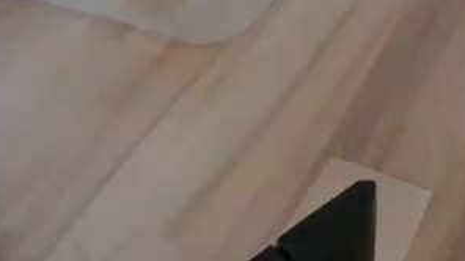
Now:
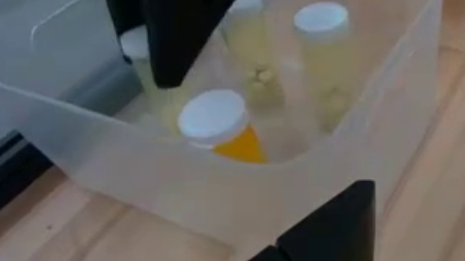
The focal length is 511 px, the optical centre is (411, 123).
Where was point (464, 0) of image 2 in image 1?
out of view
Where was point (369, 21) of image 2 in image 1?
out of view
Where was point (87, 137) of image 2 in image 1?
out of view
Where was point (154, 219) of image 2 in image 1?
[49, 7]
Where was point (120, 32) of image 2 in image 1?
out of view
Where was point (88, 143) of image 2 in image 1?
out of view
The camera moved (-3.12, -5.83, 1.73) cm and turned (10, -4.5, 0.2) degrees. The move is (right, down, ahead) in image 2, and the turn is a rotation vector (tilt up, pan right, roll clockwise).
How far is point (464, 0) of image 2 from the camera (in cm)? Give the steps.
Same point in image 1: out of view, so can't triangulate
Estimated depth: about 36.1 cm
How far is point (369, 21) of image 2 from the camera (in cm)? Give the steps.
Same point in image 1: out of view, so can't triangulate
Estimated depth: about 27.2 cm
